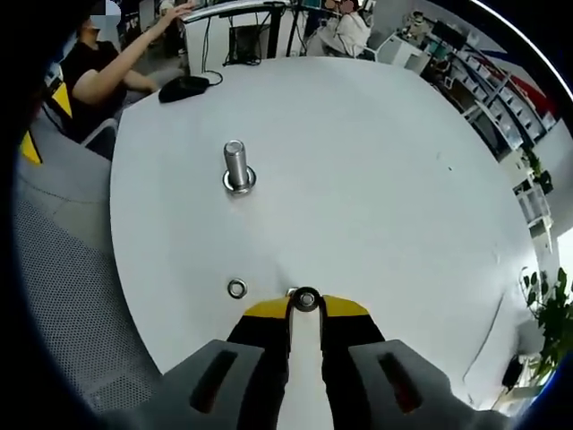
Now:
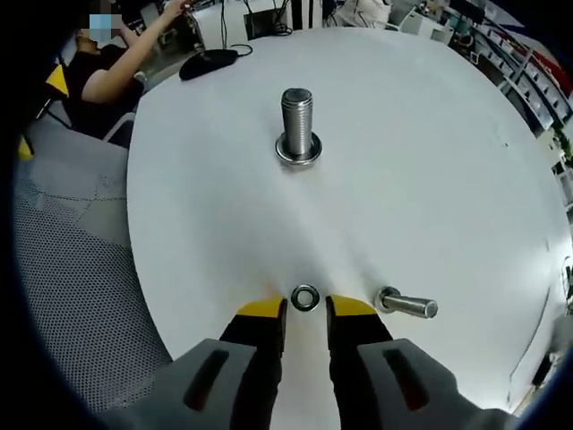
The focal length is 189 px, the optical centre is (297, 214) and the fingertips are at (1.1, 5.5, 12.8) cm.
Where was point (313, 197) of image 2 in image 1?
[247, 217]
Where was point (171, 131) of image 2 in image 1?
[148, 152]
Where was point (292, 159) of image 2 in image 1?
[234, 188]
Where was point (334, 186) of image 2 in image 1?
[263, 209]
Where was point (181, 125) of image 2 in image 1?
[156, 149]
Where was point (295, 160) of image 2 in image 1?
[236, 189]
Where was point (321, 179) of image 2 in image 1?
[256, 204]
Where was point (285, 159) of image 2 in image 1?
[228, 188]
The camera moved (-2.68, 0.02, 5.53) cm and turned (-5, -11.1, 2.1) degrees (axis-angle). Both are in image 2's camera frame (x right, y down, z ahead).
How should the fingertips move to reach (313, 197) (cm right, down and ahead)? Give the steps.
Match in image 1: (247, 217)
Lens distortion: too large to triangulate
Estimated depth ~ 14.5 cm
Right of the camera = (x - centre x) * depth / focal length = (313 - 297) * 14.5 / 189 = 1.2 cm
Down from the camera = (y - centre y) * depth / focal length = (197 - 214) * 14.5 / 189 = -1.3 cm
From the fingertips = (right, down, depth) - fingertips = (1.2, -1.3, 14.5) - (1.1, 5.5, 12.8) = (0.1, -6.8, 1.7) cm
Would the fingertips close on that exact spot? no
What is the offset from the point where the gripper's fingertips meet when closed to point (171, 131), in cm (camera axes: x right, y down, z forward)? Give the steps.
Match in image 1: (148, 152)
Lens distortion: too large to triangulate
Estimated depth ~ 18.2 cm
Right of the camera ~ -16.0 cm
Down from the camera ~ -10.6 cm
From the fingertips = (right, down, depth) - fingertips = (-16.0, -10.6, 18.2) - (1.1, 5.5, 12.8) = (-17.1, -16.1, 5.4) cm
Would the fingertips close on that exact spot? no
